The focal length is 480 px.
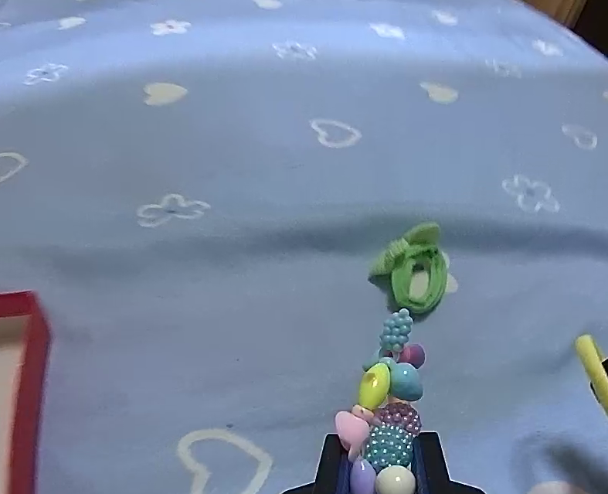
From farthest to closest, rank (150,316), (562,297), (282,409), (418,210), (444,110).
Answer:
1. (444,110)
2. (418,210)
3. (562,297)
4. (150,316)
5. (282,409)

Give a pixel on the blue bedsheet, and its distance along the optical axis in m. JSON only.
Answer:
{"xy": [144, 109], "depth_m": 0.346}

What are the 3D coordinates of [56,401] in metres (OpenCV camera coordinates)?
(-0.112, 0.062, 0.183)

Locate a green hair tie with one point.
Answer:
[402,256]

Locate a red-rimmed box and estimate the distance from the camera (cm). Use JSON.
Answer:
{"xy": [29, 457], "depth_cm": 15.9}

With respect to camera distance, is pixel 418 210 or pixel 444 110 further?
pixel 444 110

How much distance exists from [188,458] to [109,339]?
7.0 centimetres

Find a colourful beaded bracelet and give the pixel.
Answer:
(387, 410)

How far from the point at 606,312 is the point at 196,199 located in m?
0.249

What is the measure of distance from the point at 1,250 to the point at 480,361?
0.270 metres

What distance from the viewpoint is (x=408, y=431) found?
0.109 meters

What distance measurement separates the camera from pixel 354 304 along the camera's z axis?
23.2 centimetres

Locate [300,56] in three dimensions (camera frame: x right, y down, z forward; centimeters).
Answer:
(-0.8, -18.3, 43.5)

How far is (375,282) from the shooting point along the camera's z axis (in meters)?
0.243

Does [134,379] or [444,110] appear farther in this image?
[444,110]

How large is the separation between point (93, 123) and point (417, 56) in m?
0.327

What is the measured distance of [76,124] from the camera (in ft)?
1.079

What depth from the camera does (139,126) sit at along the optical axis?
32.9 cm

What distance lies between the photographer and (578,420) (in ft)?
0.611

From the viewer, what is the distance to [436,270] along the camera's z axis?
243 millimetres

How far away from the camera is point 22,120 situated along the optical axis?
334mm
